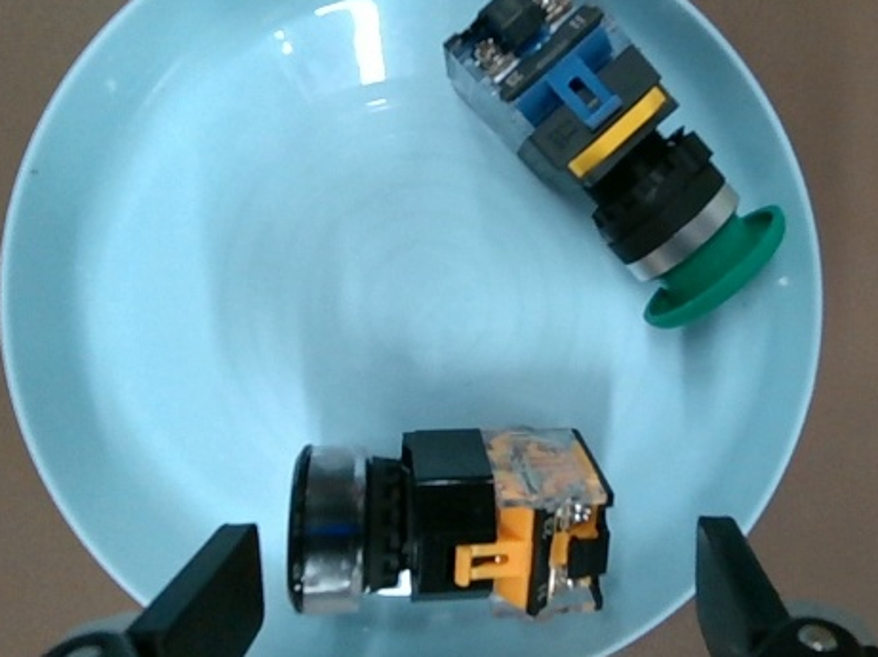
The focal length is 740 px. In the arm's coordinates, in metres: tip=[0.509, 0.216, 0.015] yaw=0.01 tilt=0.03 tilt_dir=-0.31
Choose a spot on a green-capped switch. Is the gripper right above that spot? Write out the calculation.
Green-capped switch: pixel (610, 155)
Going straight down, the gripper lands at: (483, 536)
Offset right in the image ~ 0.027 m
Offset up in the image ~ 0.083 m
Image right, in the arm's axes = (cos(yaw), sin(yaw)) = (cos(0.01), sin(0.01)) = (1.000, 0.010)
Image up, in the arm's axes = (-sin(yaw), cos(yaw)) = (-0.010, 1.000)
Move = offset right * image right + offset up * image up = 0.027 * (1.000, 0.010) + 0.083 * (-0.010, 1.000) = (0.026, 0.083) m
Goal = tip + move = (0.509, 0.216) + (0.026, 0.083) = (0.535, 0.299) m
Length of the move = sqrt(0.026**2 + 0.083**2) = 0.087 m
Lined up (within 0.02 m)? 0.087 >= 0.02, so no
